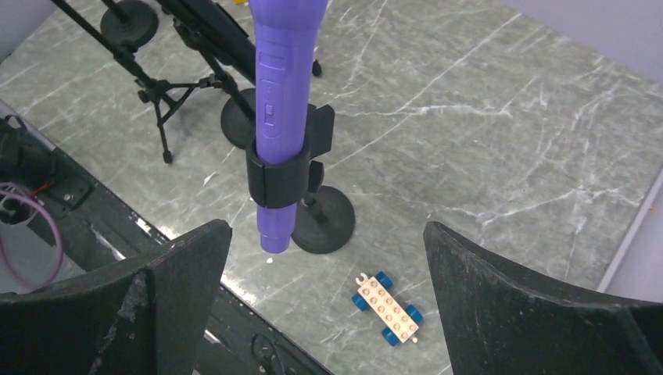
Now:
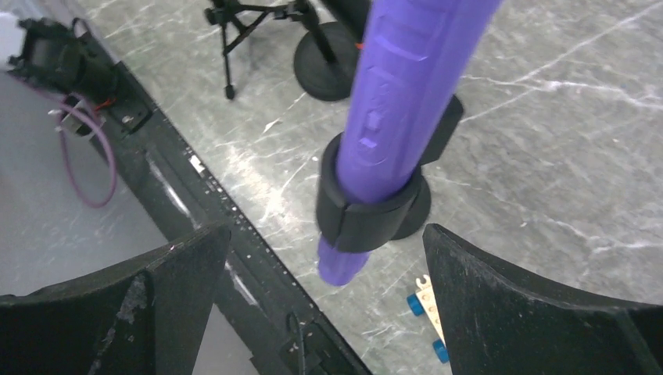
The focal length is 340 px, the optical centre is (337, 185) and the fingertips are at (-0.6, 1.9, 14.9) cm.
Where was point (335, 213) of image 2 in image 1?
[259, 175]
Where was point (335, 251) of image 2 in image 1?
[267, 214]
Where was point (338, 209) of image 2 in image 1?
[260, 169]
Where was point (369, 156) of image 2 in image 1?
[272, 132]
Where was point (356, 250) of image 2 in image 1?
[280, 204]
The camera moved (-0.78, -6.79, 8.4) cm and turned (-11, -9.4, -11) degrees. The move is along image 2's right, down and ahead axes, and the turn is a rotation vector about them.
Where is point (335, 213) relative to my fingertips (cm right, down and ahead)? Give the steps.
Same point in image 1: (259, 175)
Lens distortion: small
Without the rotation = (259, 175) rotated by (11, 9.4, 11) degrees = (324, 100)
Shift in y = 100 - 213 = -113 px
Pixels from centre = 100 - 185 = -85 px
Depth = (focal length × move down - pixels from centre × move ahead) / shift = (340 × (-6.79) - (-85) × 8.4) / (-113) = (-2308.6 - (-714)) / (-113) = -1594.6 / (-113) = 14.1 cm
Right of the camera = (x - centre x) × depth / focal length = (335 - 337) × 14.1 / 340 = -0.1 cm
Down from the camera = (y - centre y) × depth / focal length = (213 - 185) × 14.1 / 340 = 1.2 cm
From the fingertips = (right, down, depth) - fingertips = (-0.1, 1.2, 14.1) - (-0.6, 1.9, 14.9) = (0.5, -0.7, -0.8) cm
Between the fingers? maybe
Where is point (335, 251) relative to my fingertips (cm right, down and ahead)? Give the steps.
Same point in image 1: (267, 214)
Lens distortion: small
Without the rotation = (267, 214) rotated by (11, 9.4, 11) degrees = (325, 140)
Shift in y = 140 - 251 = -111 px
Pixels from centre = 140 - 185 = -45 px
Depth = (focal length × move down - pixels from centre × move ahead) / shift = (340 × (-6.79) - (-45) × 8.4) / (-111) = (-2308.6 - (-378)) / (-111) = -1930.6 / (-111) = 17.4 cm
Right of the camera = (x - centre x) × depth / focal length = (335 - 337) × 17.4 / 340 = -0.1 cm
Down from the camera = (y - centre y) × depth / focal length = (251 - 185) × 17.4 / 340 = 3.4 cm
From the fingertips = (right, down, depth) - fingertips = (-0.1, 3.4, 17.4) - (-0.6, 1.9, 14.9) = (0.5, 1.5, 2.5) cm
Between the fingers? no
